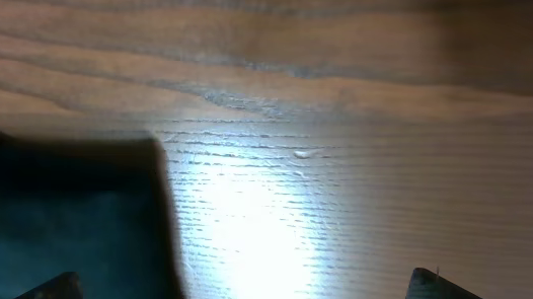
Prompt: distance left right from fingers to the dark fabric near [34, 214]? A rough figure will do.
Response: 12 cm left.

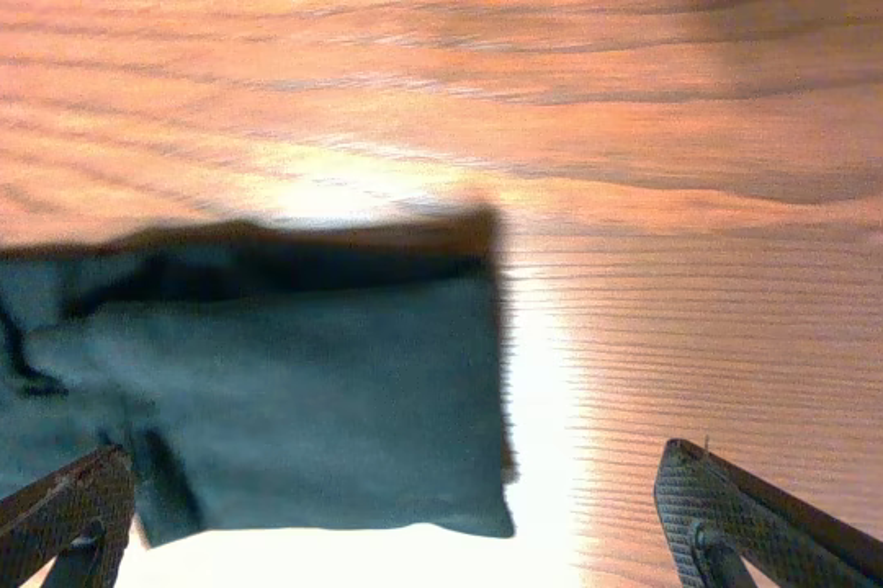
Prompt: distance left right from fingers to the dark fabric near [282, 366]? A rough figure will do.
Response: 5 cm left.

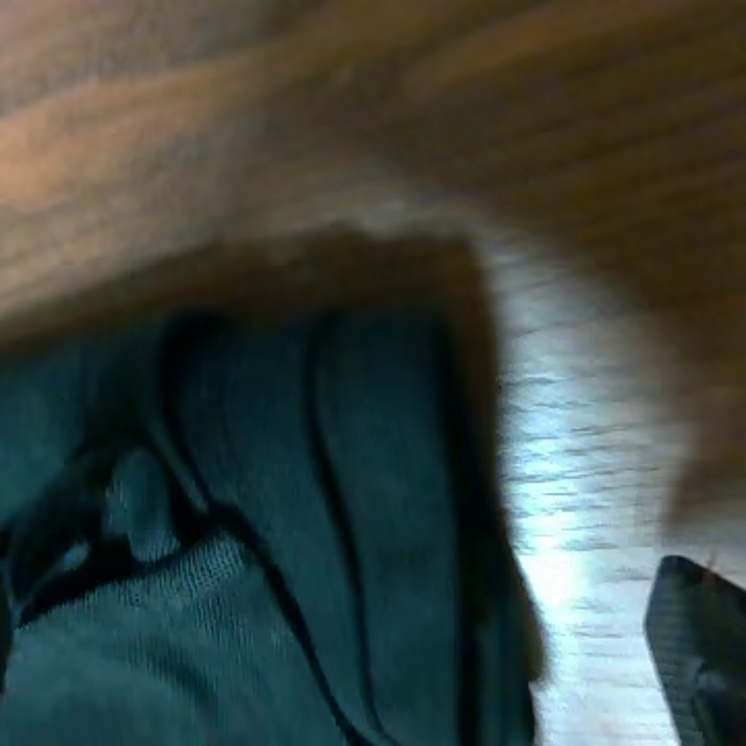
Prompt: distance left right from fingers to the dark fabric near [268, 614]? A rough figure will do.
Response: 1 cm left.

